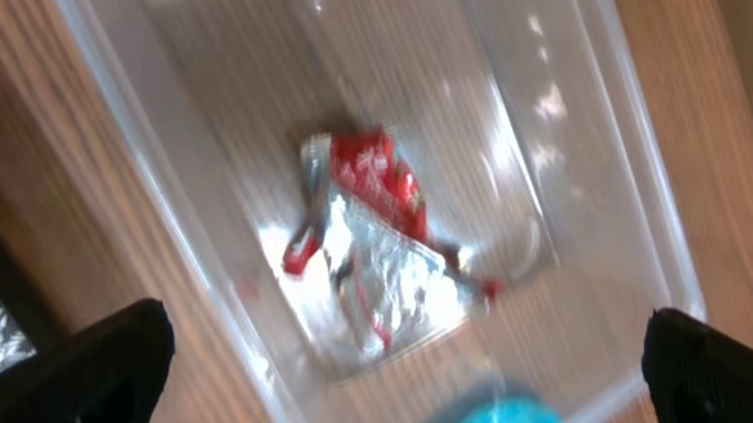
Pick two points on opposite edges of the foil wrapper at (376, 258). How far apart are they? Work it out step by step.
True size ≈ 13.4 cm
Endpoints: (302, 154), (431, 335)
Size in pixels = √((431 − 302)² + (335 − 154)²) = 222 px
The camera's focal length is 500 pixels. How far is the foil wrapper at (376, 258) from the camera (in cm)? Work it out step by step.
Depth = focal length × true size ÷ size in pixels = 500 × 13.4 ÷ 222 = 30.2 cm
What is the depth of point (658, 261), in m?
0.349
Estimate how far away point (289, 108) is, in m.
0.270
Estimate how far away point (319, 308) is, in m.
0.279
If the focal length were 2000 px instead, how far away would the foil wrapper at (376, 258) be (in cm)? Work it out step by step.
Depth = focal length × true size ÷ size in pixels = 2000 × 13.4 ÷ 222 = 120.7 cm
